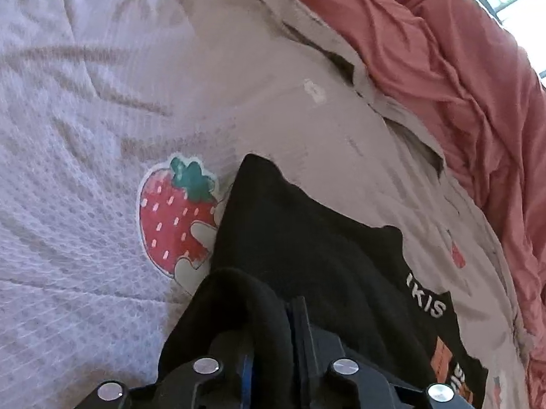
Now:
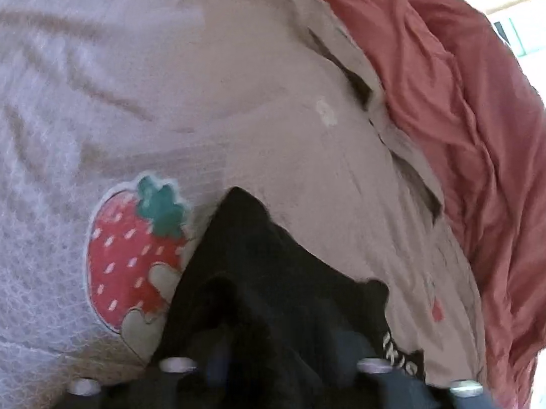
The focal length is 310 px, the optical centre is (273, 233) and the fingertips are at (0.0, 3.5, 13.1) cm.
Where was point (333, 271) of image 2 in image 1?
[348, 219]
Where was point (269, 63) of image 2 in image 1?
[257, 58]
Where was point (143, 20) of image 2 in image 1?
[145, 39]
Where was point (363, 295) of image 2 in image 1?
[381, 241]
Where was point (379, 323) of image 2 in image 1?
[399, 265]
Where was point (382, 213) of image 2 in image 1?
[385, 171]
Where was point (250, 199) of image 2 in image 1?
[263, 162]
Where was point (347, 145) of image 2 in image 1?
[340, 116]
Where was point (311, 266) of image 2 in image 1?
[328, 217]
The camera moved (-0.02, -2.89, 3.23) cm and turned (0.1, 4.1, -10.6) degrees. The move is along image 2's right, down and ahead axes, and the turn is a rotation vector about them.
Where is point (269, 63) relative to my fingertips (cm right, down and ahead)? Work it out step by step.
Same point in image 1: (257, 58)
Lens distortion: too large to triangulate
Estimated depth ≈ 22.9 cm
Right of the camera ≈ -0.3 cm
Down from the camera ≈ -14.1 cm
From the fingertips = (right, down, depth) − fingertips = (-0.3, -14.1, 22.9) − (0.0, 3.5, 13.1) = (-0.3, -17.6, 9.8) cm
Between the fingers? no
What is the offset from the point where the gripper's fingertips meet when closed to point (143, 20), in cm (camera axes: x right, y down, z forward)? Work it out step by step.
Same point in image 1: (145, 39)
Lens distortion: too large to triangulate
Estimated depth ≈ 14.4 cm
Right of the camera ≈ -8.0 cm
Down from the camera ≈ -13.1 cm
From the fingertips = (right, down, depth) − fingertips = (-8.0, -13.1, 14.4) − (0.0, 3.5, 13.1) = (-8.0, -16.6, 1.3) cm
Between the fingers? no
